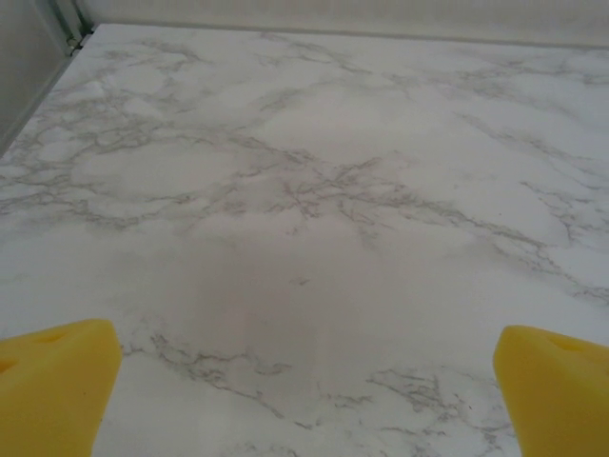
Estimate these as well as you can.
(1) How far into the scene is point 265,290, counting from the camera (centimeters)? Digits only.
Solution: 22.5
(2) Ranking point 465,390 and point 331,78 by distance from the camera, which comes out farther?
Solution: point 331,78
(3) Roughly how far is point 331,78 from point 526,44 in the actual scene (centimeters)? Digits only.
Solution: 21.8
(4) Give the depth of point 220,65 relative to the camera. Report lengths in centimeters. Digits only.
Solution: 35.3
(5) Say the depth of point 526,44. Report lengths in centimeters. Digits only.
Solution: 38.2
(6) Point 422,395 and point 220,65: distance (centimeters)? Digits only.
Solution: 32.4
